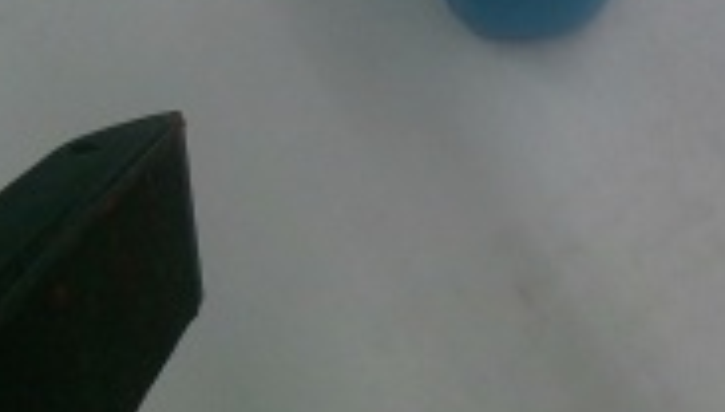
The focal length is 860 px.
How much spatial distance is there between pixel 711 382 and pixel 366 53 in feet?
0.49

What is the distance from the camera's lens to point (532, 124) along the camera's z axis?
274mm

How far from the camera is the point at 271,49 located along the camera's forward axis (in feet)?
0.98

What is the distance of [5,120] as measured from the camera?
322mm

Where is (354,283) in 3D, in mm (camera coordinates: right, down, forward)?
(-1, 24, 281)

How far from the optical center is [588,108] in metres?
0.27

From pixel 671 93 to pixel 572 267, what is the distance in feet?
0.21

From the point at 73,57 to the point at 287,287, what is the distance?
0.12 metres

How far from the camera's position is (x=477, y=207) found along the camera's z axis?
0.901ft

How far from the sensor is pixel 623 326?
0.26 m

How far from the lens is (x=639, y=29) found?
270mm

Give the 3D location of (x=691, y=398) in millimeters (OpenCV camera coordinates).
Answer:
(96, 56, 249)

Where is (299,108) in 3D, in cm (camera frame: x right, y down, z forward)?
(-2.0, -3.3, 29.4)

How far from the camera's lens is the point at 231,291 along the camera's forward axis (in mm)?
290

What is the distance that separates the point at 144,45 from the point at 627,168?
0.17 meters

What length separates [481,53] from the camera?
0.921ft

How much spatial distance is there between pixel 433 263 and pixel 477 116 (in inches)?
1.93
